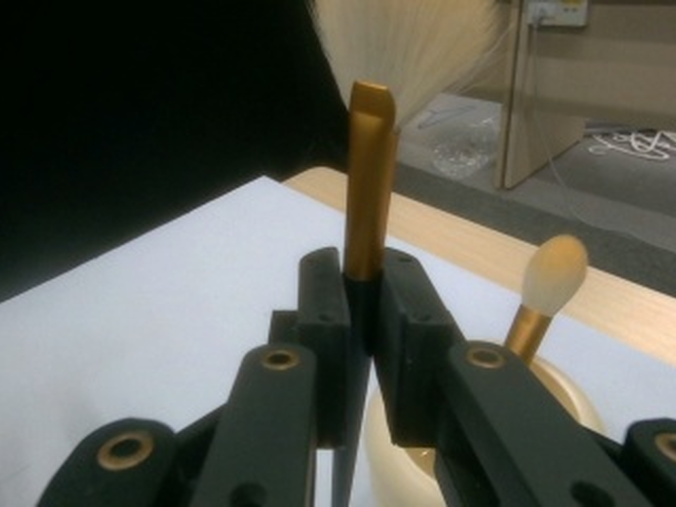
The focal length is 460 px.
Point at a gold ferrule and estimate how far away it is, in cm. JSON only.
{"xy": [372, 108], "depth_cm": 8.1}
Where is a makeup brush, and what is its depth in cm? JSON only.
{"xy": [556, 267], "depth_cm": 19.6}
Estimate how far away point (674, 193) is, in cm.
166.4
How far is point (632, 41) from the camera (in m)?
1.27
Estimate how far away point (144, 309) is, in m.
0.45
